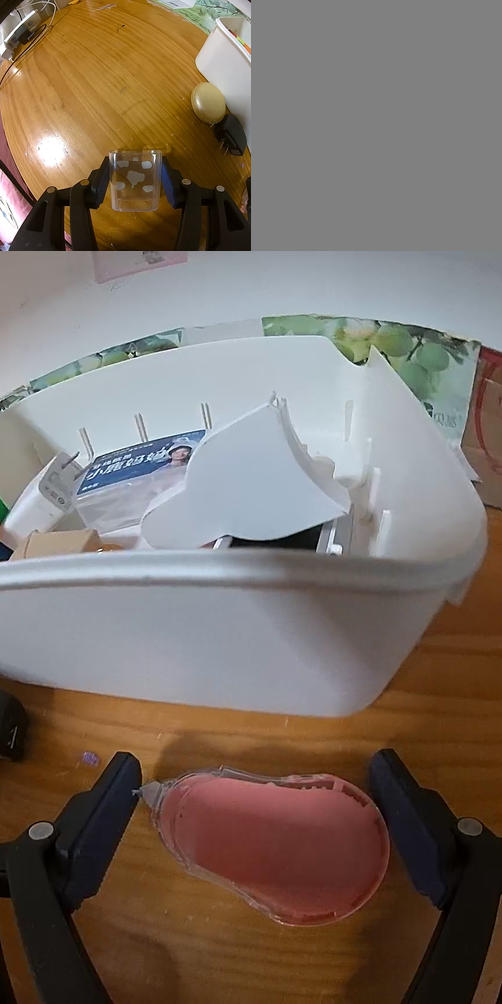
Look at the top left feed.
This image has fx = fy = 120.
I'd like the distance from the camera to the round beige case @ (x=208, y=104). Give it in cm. 10.9
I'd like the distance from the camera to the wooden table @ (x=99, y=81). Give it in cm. 13.4
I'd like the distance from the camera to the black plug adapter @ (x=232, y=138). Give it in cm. 9.8
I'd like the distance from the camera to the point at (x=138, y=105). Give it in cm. 12.8
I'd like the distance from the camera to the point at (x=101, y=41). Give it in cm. 14.5
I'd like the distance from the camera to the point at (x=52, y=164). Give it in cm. 12.2
